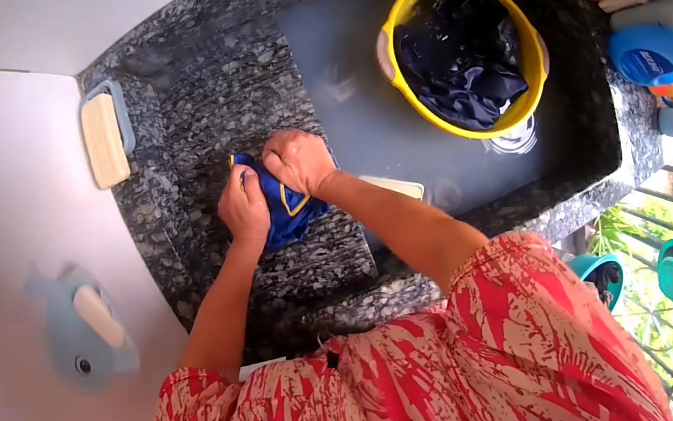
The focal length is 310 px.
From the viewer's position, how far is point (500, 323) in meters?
0.168

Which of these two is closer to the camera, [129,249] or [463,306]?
[463,306]

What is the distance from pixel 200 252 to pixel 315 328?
0.797ft

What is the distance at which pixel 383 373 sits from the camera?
0.190 m

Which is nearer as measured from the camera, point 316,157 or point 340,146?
point 316,157

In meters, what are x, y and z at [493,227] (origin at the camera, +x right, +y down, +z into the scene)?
(0.273, 0.031, 0.479)

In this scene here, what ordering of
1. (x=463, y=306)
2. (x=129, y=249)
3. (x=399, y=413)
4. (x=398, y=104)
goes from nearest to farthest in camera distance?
(x=399, y=413) → (x=463, y=306) → (x=129, y=249) → (x=398, y=104)

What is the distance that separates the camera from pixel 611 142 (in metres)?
0.415

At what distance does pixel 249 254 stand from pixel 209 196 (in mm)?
173

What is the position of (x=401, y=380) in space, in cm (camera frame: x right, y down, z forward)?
(4.4, 11.9, 18.7)

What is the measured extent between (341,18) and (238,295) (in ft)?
1.630

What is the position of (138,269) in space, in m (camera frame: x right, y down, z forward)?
(-0.306, 0.092, 0.392)

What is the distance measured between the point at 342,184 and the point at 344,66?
0.249 metres

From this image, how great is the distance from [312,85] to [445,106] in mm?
245

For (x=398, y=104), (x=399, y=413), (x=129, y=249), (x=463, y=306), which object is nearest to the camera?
(x=399, y=413)

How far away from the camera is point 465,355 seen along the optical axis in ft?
0.596

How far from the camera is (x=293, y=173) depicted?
0.415 metres

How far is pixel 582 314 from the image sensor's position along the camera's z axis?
0.139 meters

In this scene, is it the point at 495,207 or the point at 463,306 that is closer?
the point at 463,306

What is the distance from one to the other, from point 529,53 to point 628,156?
297 mm

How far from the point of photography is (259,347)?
0.463m

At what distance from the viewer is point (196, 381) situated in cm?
25.6

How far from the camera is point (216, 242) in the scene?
1.680ft
